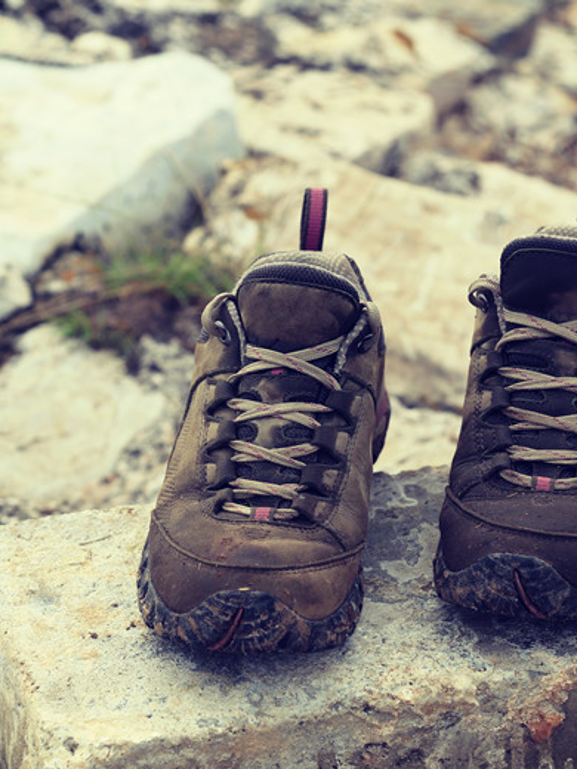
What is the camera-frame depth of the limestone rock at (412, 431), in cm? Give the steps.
Edge pixels: (396, 397), (376, 472)
Actual size parallel to the image plane ≈ 28.0 cm
Size in the image = sqrt((396 - 376)^2 + (472 - 397)^2) = 78 px
Focal length ≈ 910 px
Depth = focal length * actual size / size in the image = 910 * 28.0 / 78 = 326.7 cm
